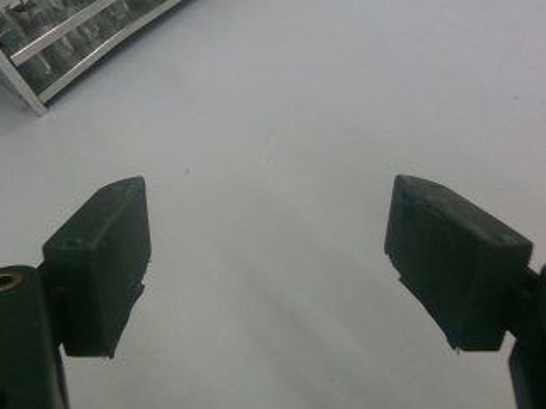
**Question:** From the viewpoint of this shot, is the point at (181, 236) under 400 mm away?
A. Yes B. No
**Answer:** A

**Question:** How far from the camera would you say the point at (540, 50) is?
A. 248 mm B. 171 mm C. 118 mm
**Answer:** A

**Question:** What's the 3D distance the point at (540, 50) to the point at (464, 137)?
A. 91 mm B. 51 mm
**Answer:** A

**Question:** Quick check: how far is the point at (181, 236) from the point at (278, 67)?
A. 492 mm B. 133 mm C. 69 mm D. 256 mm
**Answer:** B

